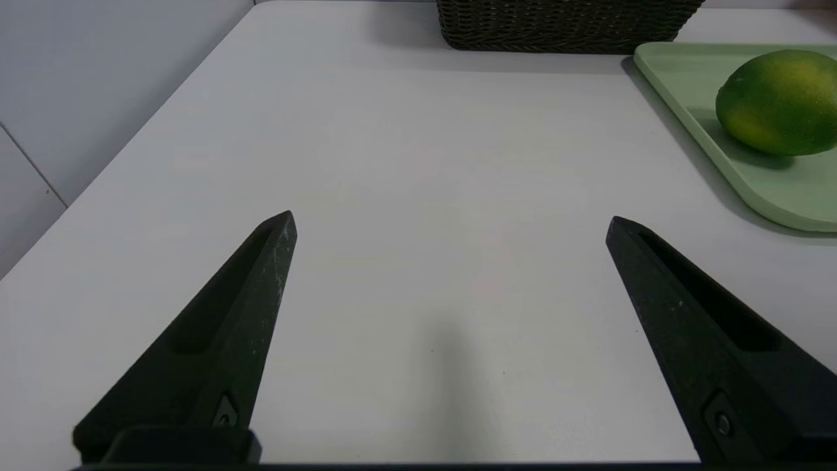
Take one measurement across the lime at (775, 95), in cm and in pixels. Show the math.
Physical size ≈ 6.8 cm
Edge pixels: (775, 51), (775, 156)
Apparent size = 156 - 51 = 105 px
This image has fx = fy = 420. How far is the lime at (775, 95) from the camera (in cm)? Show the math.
Distance = focal length · physical size / apparent size = 420 · 6.8 / 105 = 27.2 cm
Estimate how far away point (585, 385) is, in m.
0.178
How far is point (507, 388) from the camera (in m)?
0.177
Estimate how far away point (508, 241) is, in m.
0.239
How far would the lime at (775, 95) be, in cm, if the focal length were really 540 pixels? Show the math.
Distance = focal length · physical size / apparent size = 540 · 6.8 / 105 = 35.0 cm
